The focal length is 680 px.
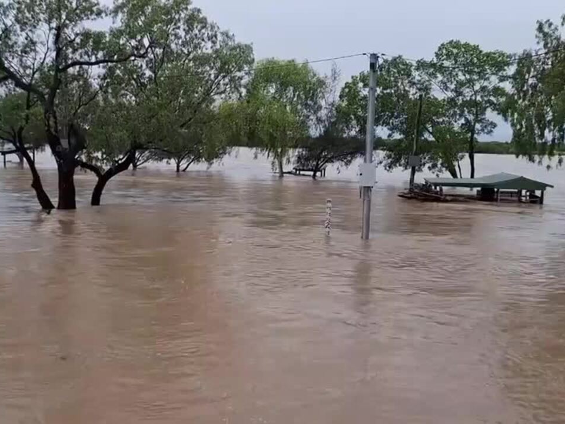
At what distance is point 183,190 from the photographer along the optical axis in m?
41.0

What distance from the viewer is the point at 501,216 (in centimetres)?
2776

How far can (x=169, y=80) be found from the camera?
1022 inches

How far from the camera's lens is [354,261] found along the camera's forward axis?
14475 mm

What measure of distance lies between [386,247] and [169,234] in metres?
5.95

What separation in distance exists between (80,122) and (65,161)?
1.55m

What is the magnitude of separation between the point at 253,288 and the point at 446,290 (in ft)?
10.7

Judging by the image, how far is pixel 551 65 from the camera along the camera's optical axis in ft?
72.2

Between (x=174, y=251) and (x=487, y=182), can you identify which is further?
(x=487, y=182)

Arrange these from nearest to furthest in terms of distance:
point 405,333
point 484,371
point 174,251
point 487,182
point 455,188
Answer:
point 484,371 → point 405,333 → point 174,251 → point 487,182 → point 455,188

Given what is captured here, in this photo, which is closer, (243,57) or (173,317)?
(173,317)

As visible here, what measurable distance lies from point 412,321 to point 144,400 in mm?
4389

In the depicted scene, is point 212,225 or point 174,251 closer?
point 174,251

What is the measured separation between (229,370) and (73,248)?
9.55 m

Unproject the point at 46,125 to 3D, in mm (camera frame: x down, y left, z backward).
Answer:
(-2989, 8190, -23314)

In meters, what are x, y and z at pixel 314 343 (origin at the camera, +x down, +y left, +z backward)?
(1.54, -0.38, -8.02)

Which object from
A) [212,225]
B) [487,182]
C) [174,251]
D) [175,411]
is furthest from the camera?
[487,182]

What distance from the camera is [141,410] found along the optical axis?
586 cm

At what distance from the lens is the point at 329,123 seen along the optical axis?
5823 cm

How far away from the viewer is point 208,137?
92.1 feet

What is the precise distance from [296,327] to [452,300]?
3224mm

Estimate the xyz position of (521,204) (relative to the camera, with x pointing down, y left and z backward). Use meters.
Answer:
(-0.41, -12.18, -35.21)

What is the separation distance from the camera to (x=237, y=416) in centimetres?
579
